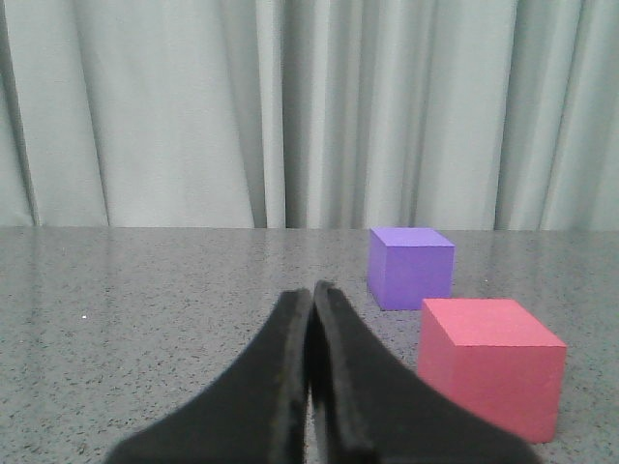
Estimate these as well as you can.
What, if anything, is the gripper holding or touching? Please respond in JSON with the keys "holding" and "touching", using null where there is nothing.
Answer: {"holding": null, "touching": null}
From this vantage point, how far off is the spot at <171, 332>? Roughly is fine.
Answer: 37 centimeters.
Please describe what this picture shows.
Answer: The picture shows a purple cube and a pinkish-red cube on a speckled grey surface, with a pale curtain behind them and a dark, blurred gripper in the foreground.
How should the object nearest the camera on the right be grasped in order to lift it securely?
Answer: Firmly, by two opposite sides.
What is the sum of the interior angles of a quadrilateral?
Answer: The interior angles of a quadrilateral sum to 360 degrees.
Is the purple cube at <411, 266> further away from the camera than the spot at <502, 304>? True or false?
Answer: True.
